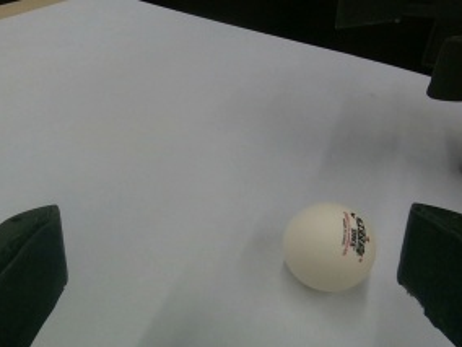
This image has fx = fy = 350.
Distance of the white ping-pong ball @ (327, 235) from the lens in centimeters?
~15 centimeters

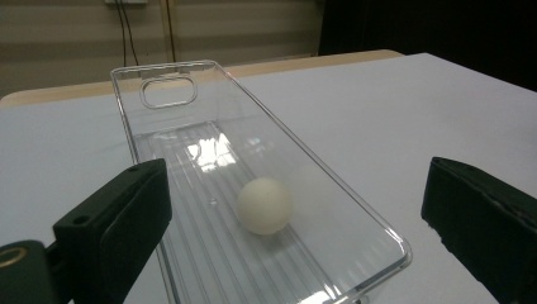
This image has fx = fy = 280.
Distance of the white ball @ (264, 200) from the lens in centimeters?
~19 centimeters

